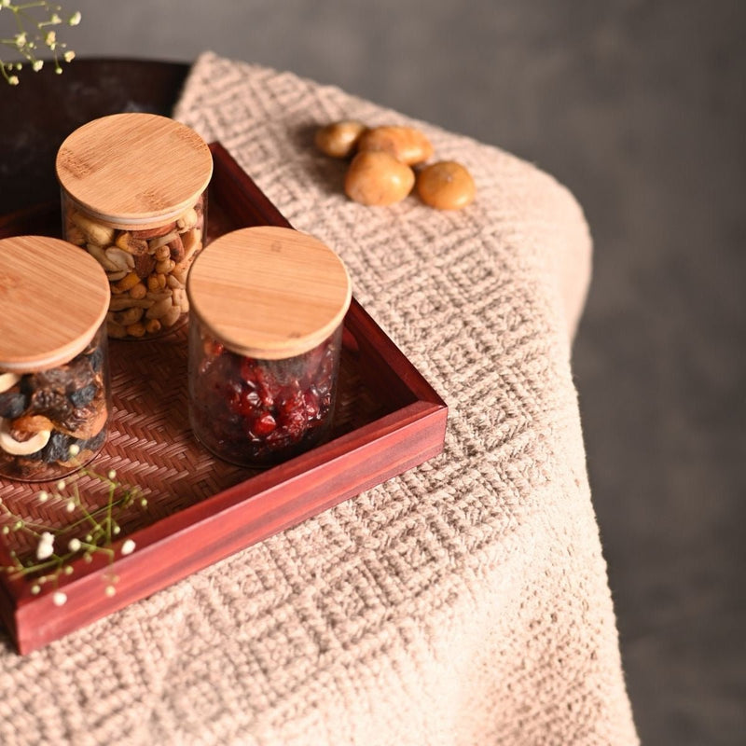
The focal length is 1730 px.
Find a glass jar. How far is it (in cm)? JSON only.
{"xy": [264, 344], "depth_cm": 82.5}
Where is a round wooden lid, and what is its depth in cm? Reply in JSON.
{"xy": [269, 292], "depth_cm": 84.9}
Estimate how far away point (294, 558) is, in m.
0.890
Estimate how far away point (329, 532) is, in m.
0.901
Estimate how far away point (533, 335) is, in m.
1.010
